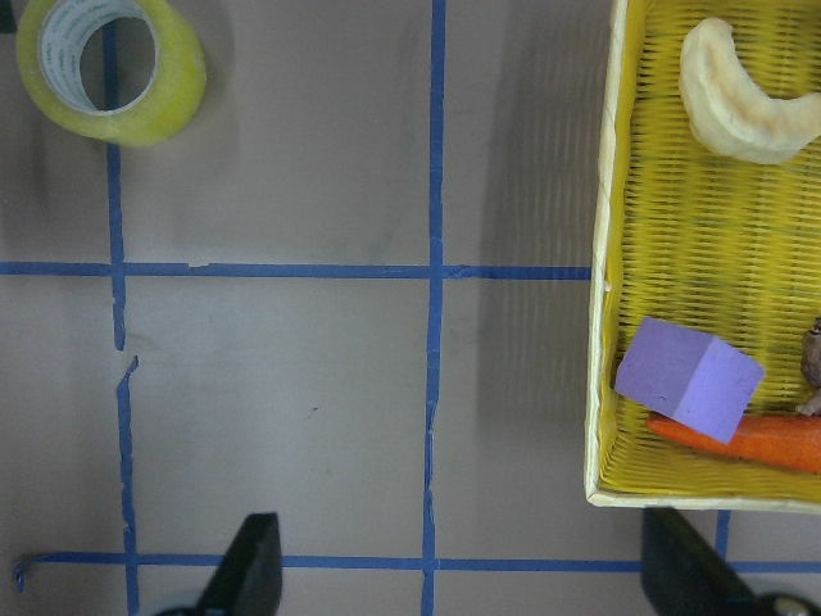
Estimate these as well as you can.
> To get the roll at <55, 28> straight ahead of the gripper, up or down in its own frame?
up
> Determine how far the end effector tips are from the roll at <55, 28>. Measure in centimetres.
42.9
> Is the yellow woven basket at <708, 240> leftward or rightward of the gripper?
right
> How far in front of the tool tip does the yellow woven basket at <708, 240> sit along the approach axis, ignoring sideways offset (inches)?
11.7
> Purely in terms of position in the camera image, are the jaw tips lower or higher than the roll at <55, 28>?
lower
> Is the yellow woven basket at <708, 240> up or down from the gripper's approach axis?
up
